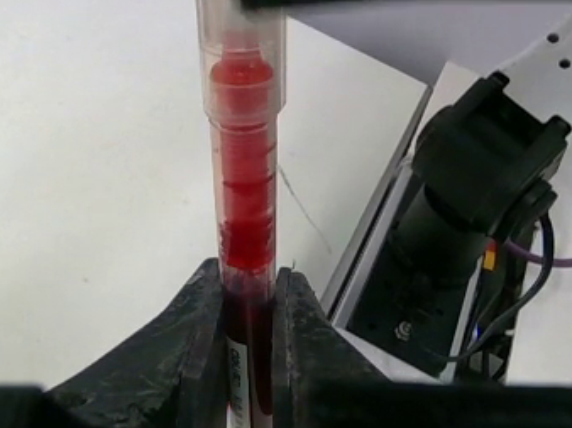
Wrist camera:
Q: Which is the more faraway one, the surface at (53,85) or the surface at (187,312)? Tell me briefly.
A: The surface at (53,85) lies farther out.
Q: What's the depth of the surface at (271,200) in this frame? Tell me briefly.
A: Approximately 10.7 centimetres.
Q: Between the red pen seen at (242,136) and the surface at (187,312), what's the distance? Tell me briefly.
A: 3.3 centimetres
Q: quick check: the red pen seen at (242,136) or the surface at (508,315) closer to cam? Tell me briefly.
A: The red pen seen at (242,136) is the nearer one.
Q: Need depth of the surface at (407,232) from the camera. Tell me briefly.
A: It's roughly 47.9 centimetres from the lens.
